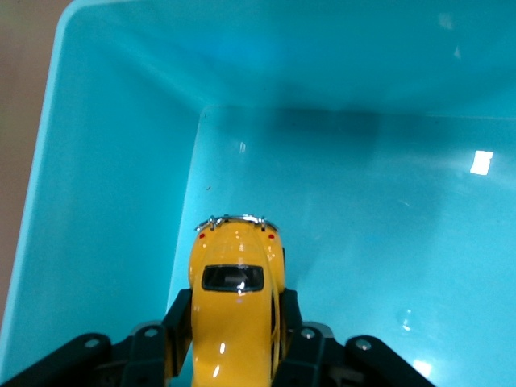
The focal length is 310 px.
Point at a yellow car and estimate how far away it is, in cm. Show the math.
Position in the image: (237, 258)
Edges: (192, 301), (278, 301)
Span in the image = 278 - 192 = 86 px
Real span ≈ 3.7 cm
Depth = focal length × real span / span in the image = 310 × 3.7 / 86 = 13.3 cm
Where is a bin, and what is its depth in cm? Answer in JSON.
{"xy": [353, 122], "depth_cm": 18.2}
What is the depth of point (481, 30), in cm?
10.7
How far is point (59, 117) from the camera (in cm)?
13.1
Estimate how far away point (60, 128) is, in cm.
13.3
